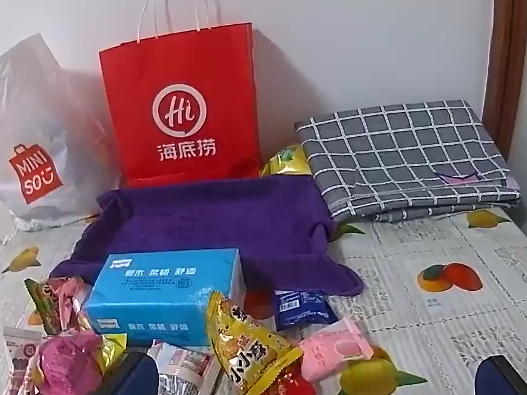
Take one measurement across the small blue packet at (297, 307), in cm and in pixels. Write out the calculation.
Real size ≈ 5.6 cm
Edge pixels: (274, 311), (329, 304)
Size in the image = √((329 − 274)² + (311 − 304)²) = 55 px
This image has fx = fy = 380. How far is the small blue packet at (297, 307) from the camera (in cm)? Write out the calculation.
Depth = focal length × real size / size in the image = 380 × 5.6 / 55 = 38.7 cm
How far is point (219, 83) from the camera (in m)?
0.493
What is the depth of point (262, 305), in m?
0.402
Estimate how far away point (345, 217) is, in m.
0.507
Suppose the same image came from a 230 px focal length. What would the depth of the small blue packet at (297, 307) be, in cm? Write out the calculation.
Depth = focal length × real size / size in the image = 230 × 5.6 / 55 = 23.4 cm
